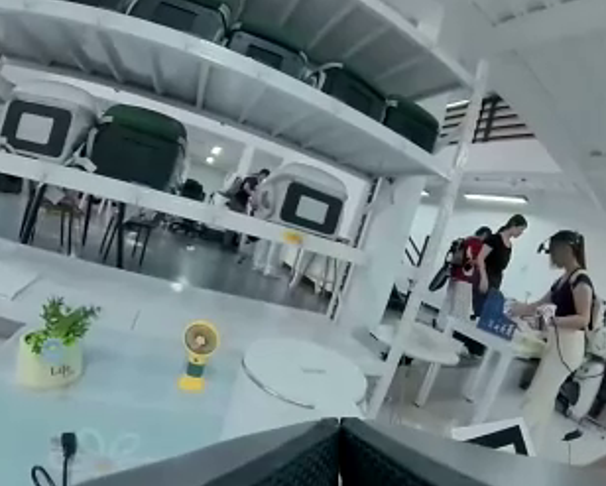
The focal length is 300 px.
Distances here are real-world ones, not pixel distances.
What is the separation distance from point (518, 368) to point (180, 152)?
420.9cm

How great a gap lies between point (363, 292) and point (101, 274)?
1.281 metres

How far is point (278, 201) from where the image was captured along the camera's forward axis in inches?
41.81

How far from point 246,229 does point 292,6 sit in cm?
92.5

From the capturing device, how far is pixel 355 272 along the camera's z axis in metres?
1.654

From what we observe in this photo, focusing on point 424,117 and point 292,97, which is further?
point 424,117

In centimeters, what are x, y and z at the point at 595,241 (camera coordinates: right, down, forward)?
(404.0, -11.5, 302.6)

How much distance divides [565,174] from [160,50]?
397.6 centimetres

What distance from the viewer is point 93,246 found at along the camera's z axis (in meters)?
2.763

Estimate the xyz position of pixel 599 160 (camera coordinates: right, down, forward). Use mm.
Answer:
(3286, -1023, 2381)

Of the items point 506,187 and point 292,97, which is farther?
point 506,187

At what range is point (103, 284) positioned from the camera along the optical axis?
1.009 metres

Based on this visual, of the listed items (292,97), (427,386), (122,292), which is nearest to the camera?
(292,97)

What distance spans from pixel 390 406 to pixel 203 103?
84.93 inches

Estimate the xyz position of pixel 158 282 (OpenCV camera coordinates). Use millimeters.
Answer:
(-651, 168, 1271)

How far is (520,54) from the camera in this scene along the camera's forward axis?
5.976ft

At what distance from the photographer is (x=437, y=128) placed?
46.96 inches

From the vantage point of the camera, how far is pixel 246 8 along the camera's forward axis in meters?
1.120

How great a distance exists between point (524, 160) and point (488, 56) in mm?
2320

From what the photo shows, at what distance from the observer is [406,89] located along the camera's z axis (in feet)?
4.555

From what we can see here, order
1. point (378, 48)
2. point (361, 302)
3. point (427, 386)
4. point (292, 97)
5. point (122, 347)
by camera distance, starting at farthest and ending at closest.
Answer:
point (427, 386) > point (361, 302) > point (378, 48) > point (292, 97) > point (122, 347)

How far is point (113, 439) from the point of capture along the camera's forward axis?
38.0 cm

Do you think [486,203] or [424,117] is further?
[486,203]
